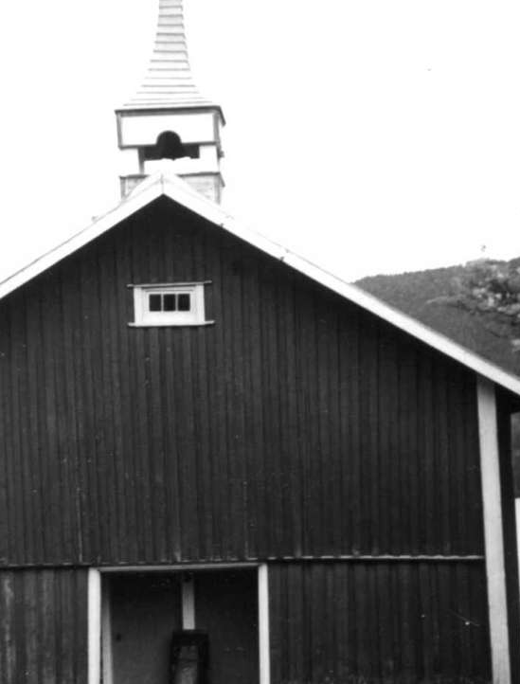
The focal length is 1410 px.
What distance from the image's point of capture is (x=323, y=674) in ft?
56.5

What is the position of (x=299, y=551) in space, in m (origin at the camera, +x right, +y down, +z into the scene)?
(0.49, 2.60, 17.42)

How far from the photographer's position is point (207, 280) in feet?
58.0

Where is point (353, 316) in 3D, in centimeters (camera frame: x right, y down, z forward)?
(117, -31, 1759)

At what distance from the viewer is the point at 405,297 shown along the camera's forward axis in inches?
2026

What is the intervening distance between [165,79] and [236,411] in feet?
20.9

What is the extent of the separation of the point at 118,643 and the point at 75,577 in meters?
1.47

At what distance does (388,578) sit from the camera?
1732 centimetres

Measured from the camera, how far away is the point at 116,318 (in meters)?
17.7

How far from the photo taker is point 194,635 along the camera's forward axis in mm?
18182

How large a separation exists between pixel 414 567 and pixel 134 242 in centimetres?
535

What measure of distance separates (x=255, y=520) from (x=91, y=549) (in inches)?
82.0

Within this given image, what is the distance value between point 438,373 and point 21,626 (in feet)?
19.9

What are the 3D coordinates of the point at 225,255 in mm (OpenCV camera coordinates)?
(-430, -1090, 17708)

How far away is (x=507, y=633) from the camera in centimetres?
1717

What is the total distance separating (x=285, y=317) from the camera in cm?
1763

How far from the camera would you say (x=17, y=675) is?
17.3 metres

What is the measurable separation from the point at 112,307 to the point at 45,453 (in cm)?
202
